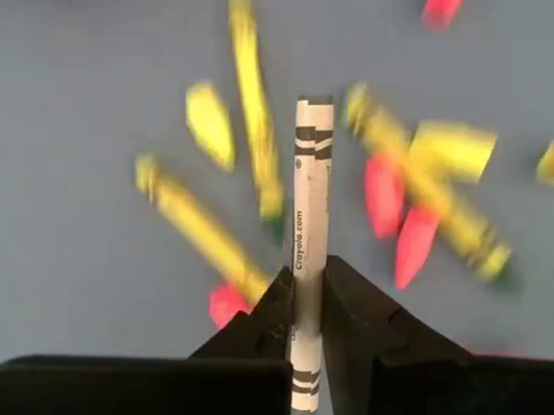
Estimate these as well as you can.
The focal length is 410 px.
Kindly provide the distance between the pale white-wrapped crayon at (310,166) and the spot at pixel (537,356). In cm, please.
approx 11.6 centimetres
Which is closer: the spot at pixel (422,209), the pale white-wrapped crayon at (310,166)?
The pale white-wrapped crayon at (310,166) is closest.
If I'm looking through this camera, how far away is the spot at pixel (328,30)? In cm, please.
14.9 centimetres or so.
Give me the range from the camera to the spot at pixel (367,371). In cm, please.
About 6.0 centimetres from the camera.
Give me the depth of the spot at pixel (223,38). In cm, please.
Roughly 14.8 centimetres from the viewpoint.
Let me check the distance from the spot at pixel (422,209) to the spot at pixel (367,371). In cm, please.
Estimated: 9.1 centimetres.
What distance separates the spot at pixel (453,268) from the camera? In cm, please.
14.6 centimetres or so.
